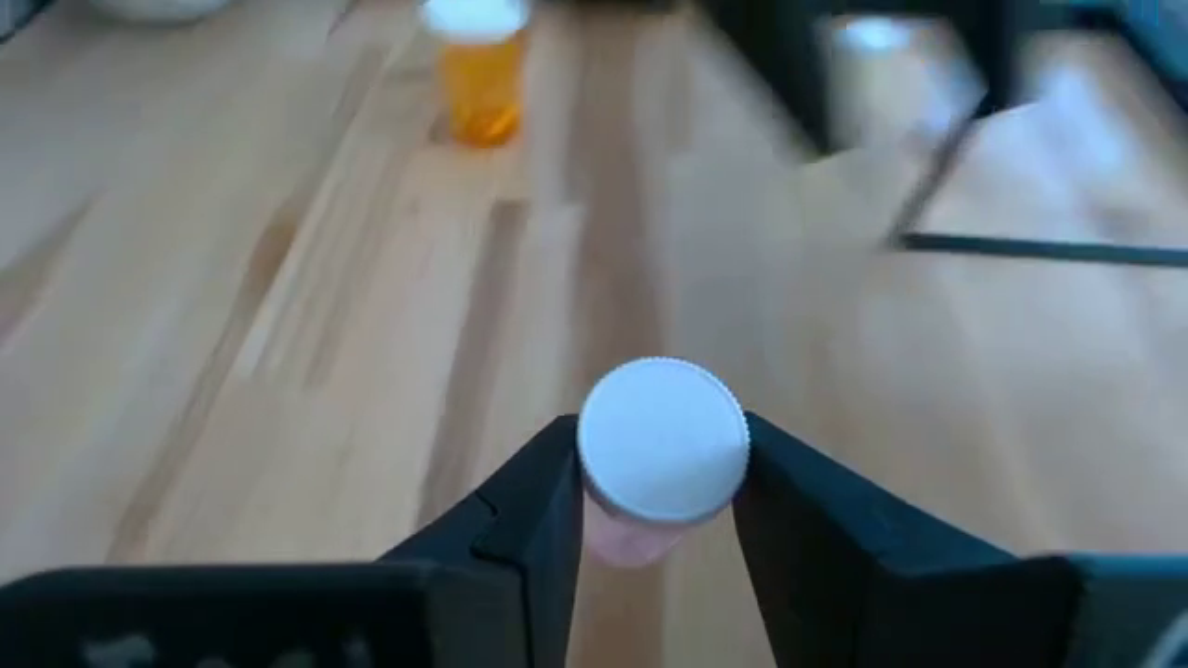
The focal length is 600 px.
Let me know whether the white cap at (661,423) exceeds 1.1 centimeters in width. Reply YES or NO. Answer: YES
the depth at the white cap at (661,423)? Give it in cm. Just the number. Answer: 9.0
Compute the norm of the vector from the yellowish bottle at (485,119) to the white cap at (661,423). Give it in cm. Just the number. Answer: 26.8
What's the depth to the yellowish bottle at (485,119)? Give it in cm. Just the number. Answer: 31.5
